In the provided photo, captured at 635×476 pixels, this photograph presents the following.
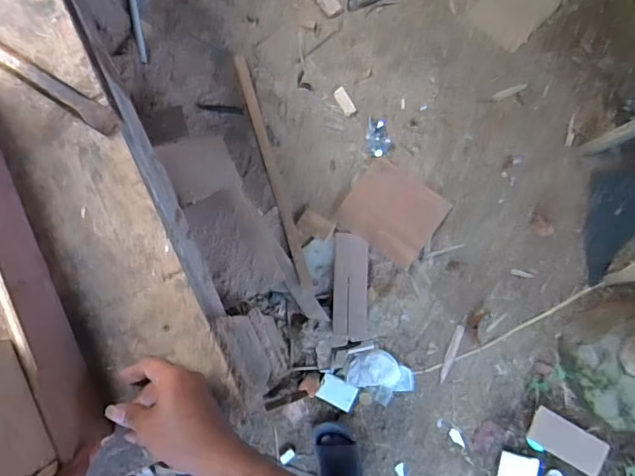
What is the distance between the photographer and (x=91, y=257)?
50.1 cm

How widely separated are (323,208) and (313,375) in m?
0.456

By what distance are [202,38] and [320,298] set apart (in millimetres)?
836

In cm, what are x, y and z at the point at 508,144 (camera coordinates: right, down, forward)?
(50.7, -25.0, 132.2)

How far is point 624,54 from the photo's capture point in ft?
4.557

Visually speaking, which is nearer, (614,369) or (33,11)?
(33,11)

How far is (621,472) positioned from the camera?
1240 mm

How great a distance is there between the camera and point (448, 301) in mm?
1287

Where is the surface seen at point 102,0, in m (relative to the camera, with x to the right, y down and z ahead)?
(-0.571, -0.626, 1.187)

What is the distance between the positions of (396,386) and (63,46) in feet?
3.583

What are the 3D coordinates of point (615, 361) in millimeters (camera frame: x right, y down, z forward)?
(681, 287, 1147)

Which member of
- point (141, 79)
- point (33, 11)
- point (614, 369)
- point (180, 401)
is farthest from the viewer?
point (141, 79)

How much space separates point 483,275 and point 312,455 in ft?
2.186

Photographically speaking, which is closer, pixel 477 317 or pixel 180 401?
pixel 180 401

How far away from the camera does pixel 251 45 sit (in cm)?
138.1

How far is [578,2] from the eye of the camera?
1414 millimetres

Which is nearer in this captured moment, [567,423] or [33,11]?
[33,11]

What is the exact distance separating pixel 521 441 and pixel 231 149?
1.089 meters

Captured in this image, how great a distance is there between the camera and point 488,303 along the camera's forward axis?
1.284 metres

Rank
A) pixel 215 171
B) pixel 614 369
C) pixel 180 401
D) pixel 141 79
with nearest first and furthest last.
1. pixel 180 401
2. pixel 215 171
3. pixel 614 369
4. pixel 141 79

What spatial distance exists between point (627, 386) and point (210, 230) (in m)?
1.022

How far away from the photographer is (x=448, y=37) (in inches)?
54.80

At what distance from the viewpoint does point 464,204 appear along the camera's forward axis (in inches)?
51.47
